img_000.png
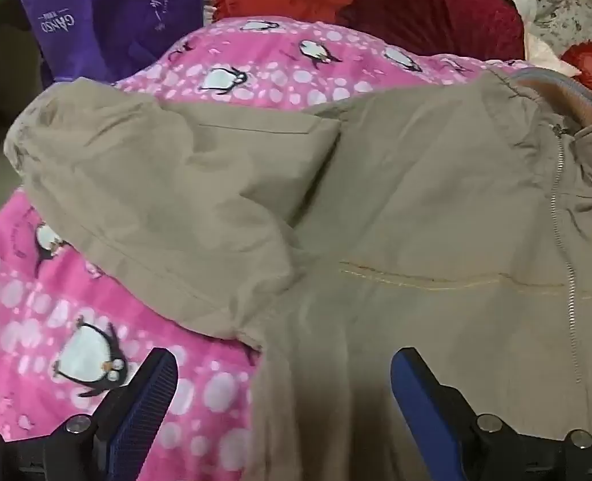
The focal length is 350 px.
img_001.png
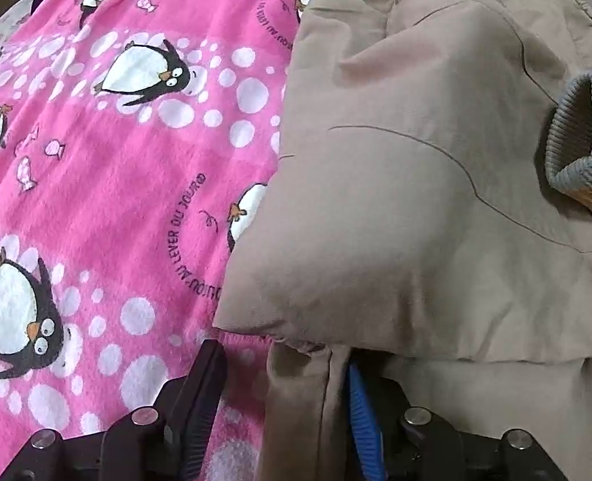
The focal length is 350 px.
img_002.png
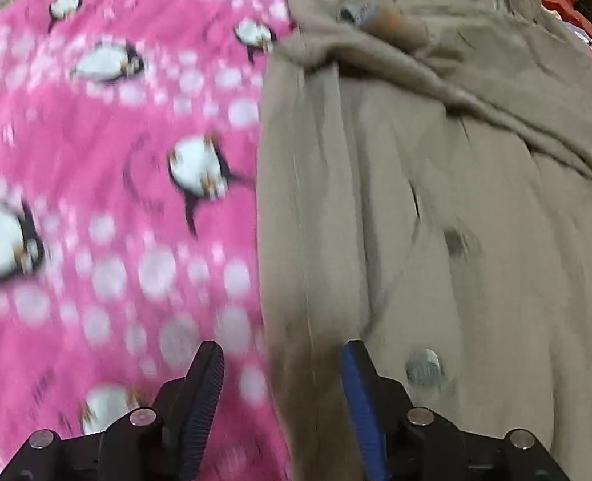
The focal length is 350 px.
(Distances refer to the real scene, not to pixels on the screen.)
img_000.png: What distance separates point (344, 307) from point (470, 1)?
73.8 centimeters
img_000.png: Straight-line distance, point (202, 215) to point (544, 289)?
24.4 centimeters
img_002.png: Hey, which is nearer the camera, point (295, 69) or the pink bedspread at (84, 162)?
The pink bedspread at (84, 162)
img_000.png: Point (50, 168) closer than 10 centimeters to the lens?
No
